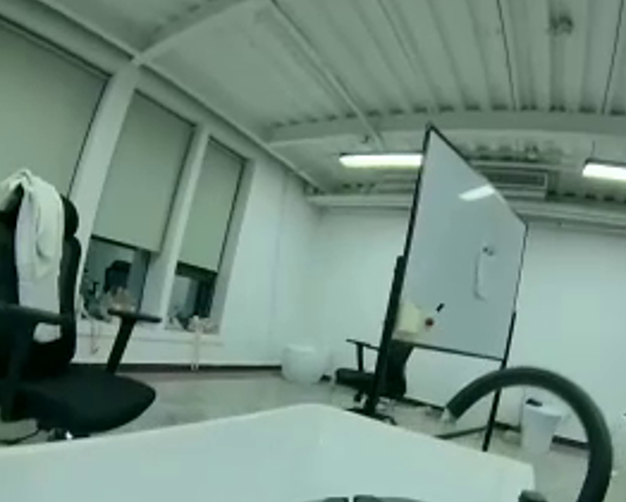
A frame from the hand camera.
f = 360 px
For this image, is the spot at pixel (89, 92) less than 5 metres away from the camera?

Yes.

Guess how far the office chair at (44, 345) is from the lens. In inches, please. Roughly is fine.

The camera is 48 inches from the office chair at (44, 345).

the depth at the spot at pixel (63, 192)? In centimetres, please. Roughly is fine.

Somewhere near 279 centimetres.

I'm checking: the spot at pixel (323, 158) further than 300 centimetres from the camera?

Yes.

